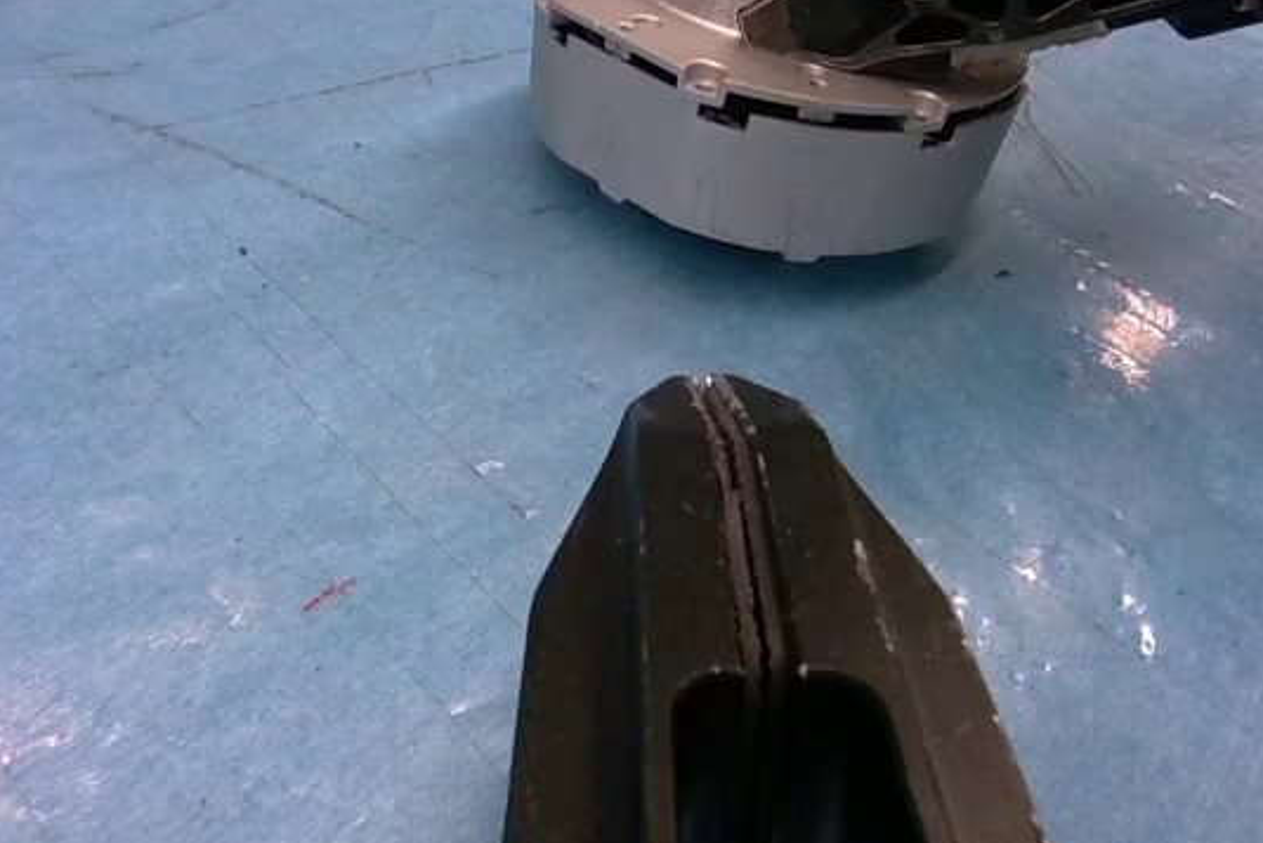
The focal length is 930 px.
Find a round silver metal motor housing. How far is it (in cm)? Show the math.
Pixel: (754, 147)
Endpoints: (538, 17), (1001, 140)
Size in the image = √((1001 - 538)² + (140 - 17)²) = 479 px
True size ≈ 8.2 cm
Distance = focal length · true size / size in the image = 930 · 8.2 / 479 = 15.9 cm
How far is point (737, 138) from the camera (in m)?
0.147
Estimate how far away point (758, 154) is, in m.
0.148
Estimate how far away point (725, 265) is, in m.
0.177
